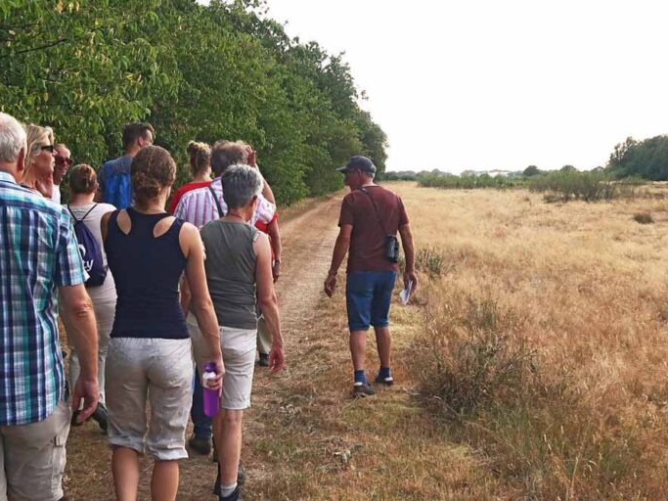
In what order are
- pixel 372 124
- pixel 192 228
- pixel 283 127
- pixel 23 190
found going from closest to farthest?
pixel 23 190 → pixel 192 228 → pixel 283 127 → pixel 372 124

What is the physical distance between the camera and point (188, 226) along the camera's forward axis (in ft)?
9.47

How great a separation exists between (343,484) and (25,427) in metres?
2.10

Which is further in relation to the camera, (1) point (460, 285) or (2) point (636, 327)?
(1) point (460, 285)

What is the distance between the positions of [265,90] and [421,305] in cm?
945

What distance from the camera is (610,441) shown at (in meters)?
4.09

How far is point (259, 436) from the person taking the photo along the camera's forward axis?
15.2 feet

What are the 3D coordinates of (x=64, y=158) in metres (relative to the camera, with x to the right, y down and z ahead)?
(-1.84, -0.63, 4.11)

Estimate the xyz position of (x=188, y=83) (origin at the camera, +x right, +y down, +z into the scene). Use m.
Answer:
(-3.05, -3.49, 12.60)

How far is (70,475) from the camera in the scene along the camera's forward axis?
3.88 m

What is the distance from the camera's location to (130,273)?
2.87 meters

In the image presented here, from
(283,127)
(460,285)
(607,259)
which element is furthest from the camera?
(283,127)

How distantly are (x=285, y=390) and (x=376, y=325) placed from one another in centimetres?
104

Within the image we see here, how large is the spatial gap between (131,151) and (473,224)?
797 inches

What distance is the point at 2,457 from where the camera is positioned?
2.37m

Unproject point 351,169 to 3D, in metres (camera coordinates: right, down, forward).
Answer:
(0.16, -0.74, 5.52)

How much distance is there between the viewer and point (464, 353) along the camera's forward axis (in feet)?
17.2

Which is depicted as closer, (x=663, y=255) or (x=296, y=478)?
(x=296, y=478)

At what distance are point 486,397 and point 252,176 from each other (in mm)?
2807

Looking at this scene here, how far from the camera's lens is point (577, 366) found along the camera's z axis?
5912mm

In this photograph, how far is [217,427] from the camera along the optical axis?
11.9 feet

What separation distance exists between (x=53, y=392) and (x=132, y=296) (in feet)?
2.05

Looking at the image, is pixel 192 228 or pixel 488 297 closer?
pixel 192 228
